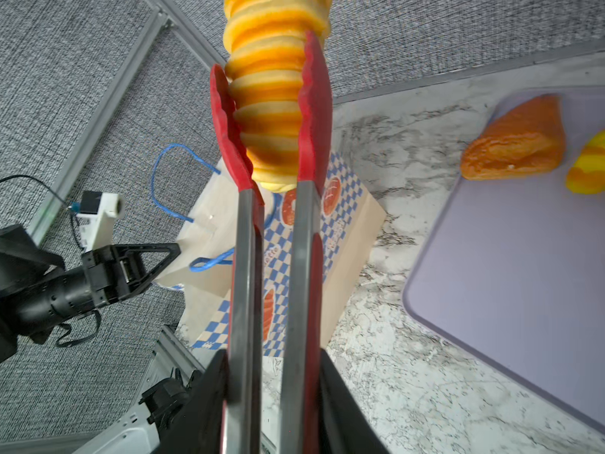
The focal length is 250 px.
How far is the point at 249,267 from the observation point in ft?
0.275

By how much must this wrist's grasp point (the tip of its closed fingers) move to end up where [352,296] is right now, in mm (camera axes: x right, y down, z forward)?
(98, 67, 381)

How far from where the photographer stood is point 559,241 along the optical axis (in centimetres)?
36.1

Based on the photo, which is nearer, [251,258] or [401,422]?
[251,258]

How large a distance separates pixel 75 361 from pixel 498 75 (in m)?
1.092

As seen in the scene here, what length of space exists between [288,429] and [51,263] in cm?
35.6

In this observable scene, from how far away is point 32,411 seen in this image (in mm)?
539

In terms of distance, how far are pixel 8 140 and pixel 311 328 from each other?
74.0 cm

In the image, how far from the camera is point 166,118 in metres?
0.688

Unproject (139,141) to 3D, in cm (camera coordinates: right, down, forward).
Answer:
(-44.7, -21.9, 64.1)

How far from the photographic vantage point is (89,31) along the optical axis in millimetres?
525

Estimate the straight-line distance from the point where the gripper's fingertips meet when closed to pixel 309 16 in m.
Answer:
0.145

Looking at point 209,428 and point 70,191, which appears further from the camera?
point 70,191

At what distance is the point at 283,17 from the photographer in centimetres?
11.7

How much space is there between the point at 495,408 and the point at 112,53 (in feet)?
3.101

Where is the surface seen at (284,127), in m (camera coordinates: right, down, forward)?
(-0.009, -0.043, 0.115)

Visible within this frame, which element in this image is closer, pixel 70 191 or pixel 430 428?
pixel 430 428

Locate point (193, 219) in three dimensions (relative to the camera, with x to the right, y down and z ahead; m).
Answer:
(-0.159, -0.010, 0.351)

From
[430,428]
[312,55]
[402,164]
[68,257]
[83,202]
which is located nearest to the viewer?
[312,55]

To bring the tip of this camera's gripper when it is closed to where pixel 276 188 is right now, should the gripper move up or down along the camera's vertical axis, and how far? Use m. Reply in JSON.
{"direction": "up", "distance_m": 0.067}

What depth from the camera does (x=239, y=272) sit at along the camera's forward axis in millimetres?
84

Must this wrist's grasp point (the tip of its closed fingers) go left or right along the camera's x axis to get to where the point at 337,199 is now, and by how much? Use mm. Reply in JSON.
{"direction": "right", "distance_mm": 59}

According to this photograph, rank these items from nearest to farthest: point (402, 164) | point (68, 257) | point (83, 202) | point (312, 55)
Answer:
point (312, 55) < point (83, 202) < point (402, 164) < point (68, 257)

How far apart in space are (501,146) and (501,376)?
0.283m

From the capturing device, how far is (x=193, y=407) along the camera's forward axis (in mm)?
65

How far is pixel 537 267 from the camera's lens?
0.362 meters

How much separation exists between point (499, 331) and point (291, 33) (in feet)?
1.325
